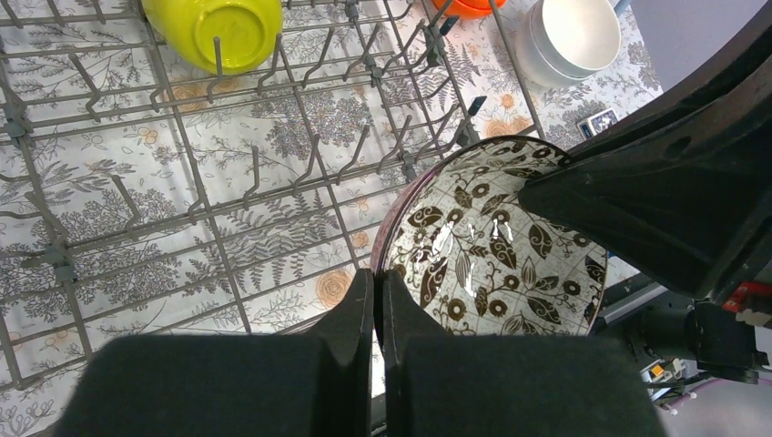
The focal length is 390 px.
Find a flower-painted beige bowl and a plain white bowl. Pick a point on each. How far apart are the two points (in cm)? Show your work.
Flower-painted beige bowl: at (502, 272), depth ~ 20.6 cm
Plain white bowl: at (540, 70), depth ~ 49.2 cm
Offset in the image plane ~ 25.6 cm
Depth offset = 49.2 - 20.6 = 28.6 cm
Total distance = sqrt(offset in the image plane**2 + depth offset**2) = sqrt(25.6**2 + 28.6**2) = 38.4 cm
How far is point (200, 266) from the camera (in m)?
0.353
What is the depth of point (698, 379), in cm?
54.4
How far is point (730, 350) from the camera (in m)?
0.410
